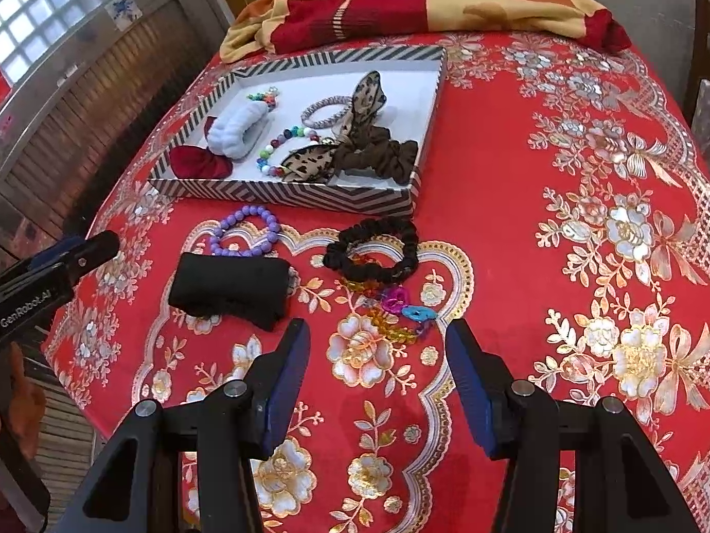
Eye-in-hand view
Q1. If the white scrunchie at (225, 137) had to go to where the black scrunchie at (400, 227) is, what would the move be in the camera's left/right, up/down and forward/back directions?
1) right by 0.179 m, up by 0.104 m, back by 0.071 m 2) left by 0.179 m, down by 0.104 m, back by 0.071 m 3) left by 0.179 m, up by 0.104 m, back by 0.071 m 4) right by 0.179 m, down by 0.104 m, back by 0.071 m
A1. 4

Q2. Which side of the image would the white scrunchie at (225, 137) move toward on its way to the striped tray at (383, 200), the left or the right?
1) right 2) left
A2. 1

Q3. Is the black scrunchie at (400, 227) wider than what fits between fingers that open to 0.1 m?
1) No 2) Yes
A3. 1

